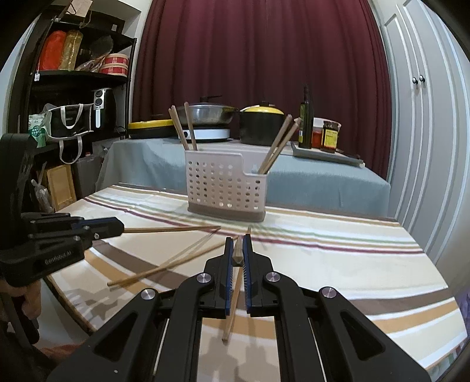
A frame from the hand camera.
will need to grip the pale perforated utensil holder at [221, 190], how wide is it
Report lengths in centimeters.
18.4

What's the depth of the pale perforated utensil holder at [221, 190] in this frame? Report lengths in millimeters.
389

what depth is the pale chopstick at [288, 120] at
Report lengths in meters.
0.263

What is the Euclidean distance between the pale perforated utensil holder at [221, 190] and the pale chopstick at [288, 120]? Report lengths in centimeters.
20.3

